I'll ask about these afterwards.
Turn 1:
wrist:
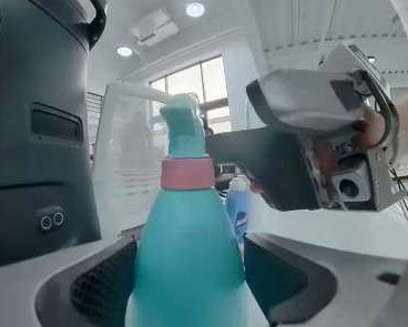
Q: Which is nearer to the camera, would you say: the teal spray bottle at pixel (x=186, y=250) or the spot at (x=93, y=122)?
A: the teal spray bottle at pixel (x=186, y=250)
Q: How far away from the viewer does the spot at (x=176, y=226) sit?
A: approx. 74 mm
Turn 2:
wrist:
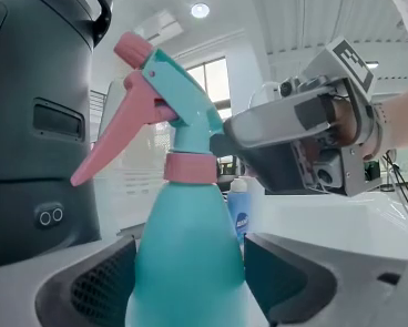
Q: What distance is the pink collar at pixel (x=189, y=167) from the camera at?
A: approx. 83 mm
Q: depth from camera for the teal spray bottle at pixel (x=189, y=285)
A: approx. 67 mm
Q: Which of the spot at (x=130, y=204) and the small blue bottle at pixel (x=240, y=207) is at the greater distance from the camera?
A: the spot at (x=130, y=204)
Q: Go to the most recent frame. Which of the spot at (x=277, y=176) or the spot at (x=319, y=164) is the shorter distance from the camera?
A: the spot at (x=319, y=164)
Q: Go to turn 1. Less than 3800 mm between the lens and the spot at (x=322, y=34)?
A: yep
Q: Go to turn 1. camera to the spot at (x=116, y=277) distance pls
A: approx. 60 mm
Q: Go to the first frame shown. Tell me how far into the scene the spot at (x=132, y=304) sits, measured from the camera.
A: approx. 71 mm
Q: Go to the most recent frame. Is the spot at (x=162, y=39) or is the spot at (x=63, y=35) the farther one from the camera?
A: the spot at (x=162, y=39)
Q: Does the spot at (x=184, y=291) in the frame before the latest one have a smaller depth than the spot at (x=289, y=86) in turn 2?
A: yep
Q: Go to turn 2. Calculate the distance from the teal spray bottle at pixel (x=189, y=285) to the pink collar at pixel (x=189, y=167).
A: approx. 56 mm
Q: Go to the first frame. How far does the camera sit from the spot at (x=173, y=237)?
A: approx. 72 mm
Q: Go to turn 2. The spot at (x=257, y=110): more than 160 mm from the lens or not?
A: nope
